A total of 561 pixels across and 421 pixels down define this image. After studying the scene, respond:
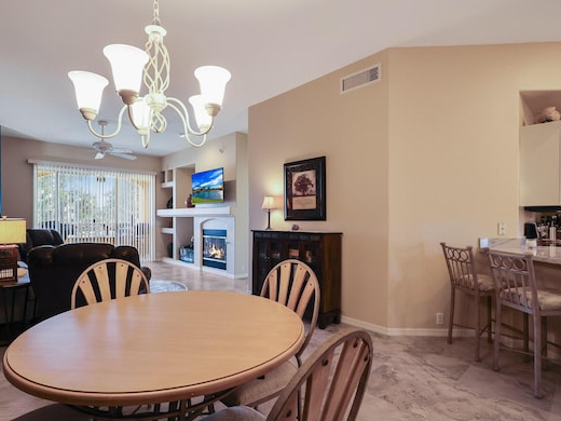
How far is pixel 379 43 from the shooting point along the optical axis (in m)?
3.09

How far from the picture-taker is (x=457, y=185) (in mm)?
3124

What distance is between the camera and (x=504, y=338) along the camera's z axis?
2.98 meters

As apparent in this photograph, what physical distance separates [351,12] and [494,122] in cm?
172

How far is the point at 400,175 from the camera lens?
3.17 meters

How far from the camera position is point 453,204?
3.12 m

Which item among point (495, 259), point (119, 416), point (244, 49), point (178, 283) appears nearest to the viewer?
point (119, 416)

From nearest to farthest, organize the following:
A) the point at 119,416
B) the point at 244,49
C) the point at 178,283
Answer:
the point at 119,416 → the point at 244,49 → the point at 178,283

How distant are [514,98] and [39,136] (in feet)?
25.3

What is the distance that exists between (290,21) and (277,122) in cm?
168

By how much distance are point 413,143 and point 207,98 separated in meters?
2.21

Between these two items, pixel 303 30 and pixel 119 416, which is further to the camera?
pixel 303 30

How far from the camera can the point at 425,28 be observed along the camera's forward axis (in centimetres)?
286

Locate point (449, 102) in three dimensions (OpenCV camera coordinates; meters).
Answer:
(1.63, -1.05, 3.16)

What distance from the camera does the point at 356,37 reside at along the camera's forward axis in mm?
2946

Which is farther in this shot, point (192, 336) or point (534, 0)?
point (534, 0)

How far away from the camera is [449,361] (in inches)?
101

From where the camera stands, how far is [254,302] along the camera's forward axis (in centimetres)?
162

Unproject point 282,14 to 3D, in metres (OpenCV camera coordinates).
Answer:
(0.00, -1.58, 2.55)

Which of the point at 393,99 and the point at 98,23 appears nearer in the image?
the point at 98,23

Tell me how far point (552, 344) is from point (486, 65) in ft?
8.18

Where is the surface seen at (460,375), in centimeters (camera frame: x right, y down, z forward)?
(131, 121, 234)

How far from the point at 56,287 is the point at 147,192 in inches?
227
